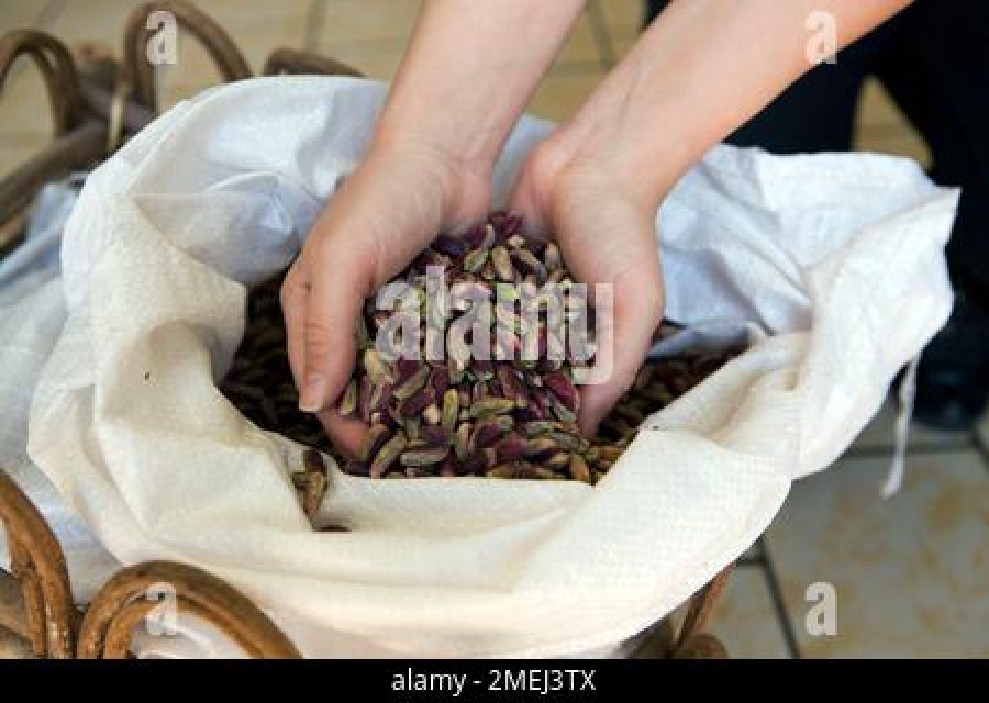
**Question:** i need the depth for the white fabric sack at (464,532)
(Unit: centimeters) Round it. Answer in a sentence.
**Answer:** Relative to the camera, the white fabric sack at (464,532) sits at a depth of 92 centimeters.

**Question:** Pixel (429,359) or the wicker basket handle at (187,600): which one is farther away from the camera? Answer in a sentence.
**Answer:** Of pixel (429,359) and the wicker basket handle at (187,600), the more distant from the viewpoint is pixel (429,359).

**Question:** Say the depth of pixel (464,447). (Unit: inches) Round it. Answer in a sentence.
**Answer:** From the viewpoint of this photo, pixel (464,447) is 40 inches away.

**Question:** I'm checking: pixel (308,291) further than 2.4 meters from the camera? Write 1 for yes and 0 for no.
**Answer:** 0

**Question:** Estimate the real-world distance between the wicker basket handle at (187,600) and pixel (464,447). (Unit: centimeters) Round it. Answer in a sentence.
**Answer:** A straight line from the wicker basket handle at (187,600) to pixel (464,447) would be 23 centimeters long.

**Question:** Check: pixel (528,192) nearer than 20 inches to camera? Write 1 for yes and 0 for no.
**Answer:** 0

